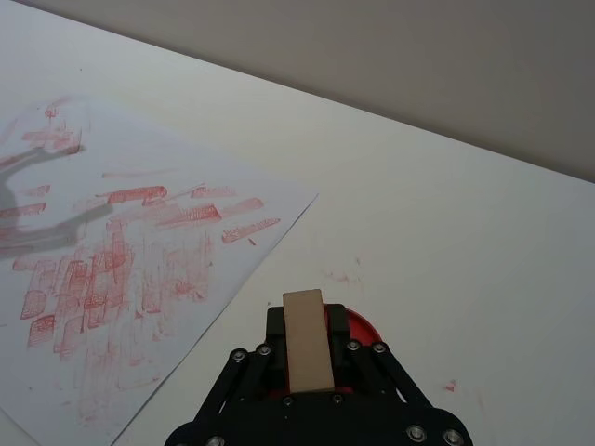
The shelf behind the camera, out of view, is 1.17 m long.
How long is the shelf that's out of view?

The shelf is 1.17 m long.

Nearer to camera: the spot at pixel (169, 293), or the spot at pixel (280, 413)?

the spot at pixel (280, 413)

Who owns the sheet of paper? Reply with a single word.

Unknown

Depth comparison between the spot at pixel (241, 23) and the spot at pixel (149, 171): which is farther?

the spot at pixel (241, 23)

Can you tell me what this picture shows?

A black gripper holds a flat tan block over a red round object on a white table, beside a sheet of paper covered in red smudgy marks.

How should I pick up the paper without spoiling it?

By its clean edges, gently

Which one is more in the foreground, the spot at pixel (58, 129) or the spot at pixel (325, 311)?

the spot at pixel (325, 311)

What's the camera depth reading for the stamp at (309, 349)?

143 millimetres

